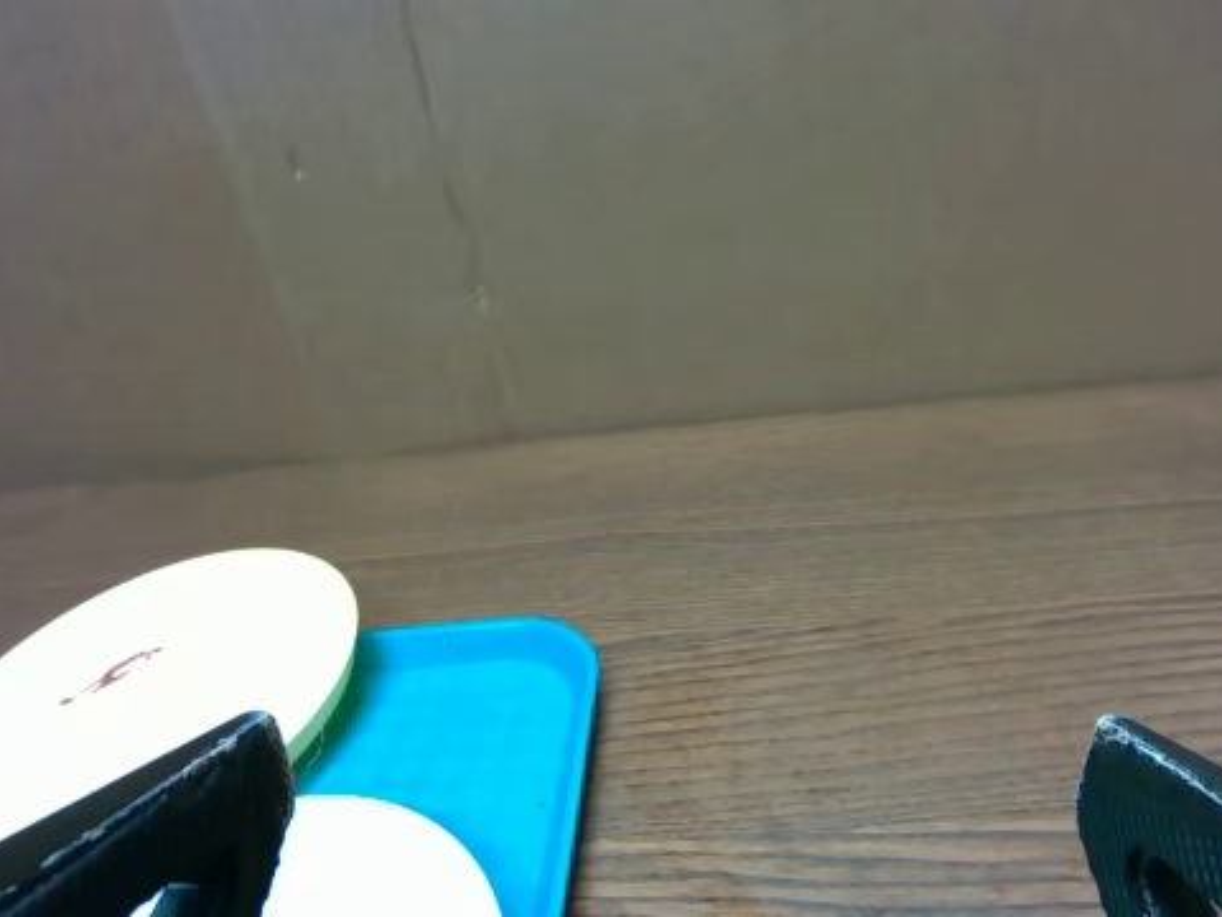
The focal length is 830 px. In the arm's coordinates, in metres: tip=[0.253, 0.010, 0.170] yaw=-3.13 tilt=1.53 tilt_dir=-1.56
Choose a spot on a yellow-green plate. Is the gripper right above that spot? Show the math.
Yellow-green plate: pixel (128, 701)
Spot straight below the gripper: below the picture
Error right in the picture ≈ -0.288 m
Error up in the picture ≈ 0.227 m
Picture right, in the arm's axes = (cos(yaw), sin(yaw)) = (cos(-3.13), sin(-3.13)) = (-1.000, -0.012)
Picture up, in the arm's axes = (-sin(yaw), cos(yaw)) = (0.012, -1.000)
Move = error right * picture right + error up * picture up = -0.288 * (-1.000, -0.012) + 0.227 * (0.012, -1.000) = (0.291, -0.224) m
New position = tip + move = (0.253, 0.010) + (0.291, -0.224) = (0.544, -0.214) m
Distance to move = sqrt(0.291^2 + (-0.224)^2) = 0.367 m
Lined up (within 0.02 m)? 0.367 >= 0.02, so no
